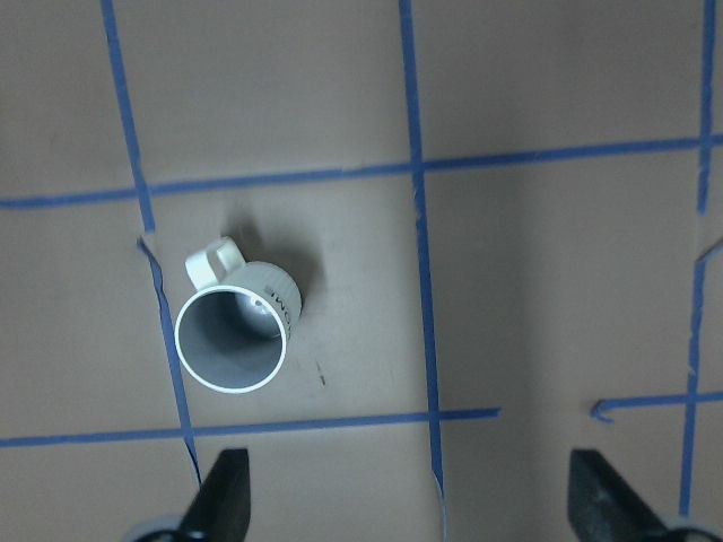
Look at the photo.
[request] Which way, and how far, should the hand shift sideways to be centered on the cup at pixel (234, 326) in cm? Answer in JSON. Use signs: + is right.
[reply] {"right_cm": -13.3}
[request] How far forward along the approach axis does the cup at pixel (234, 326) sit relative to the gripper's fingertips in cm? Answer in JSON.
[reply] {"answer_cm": 31.4}
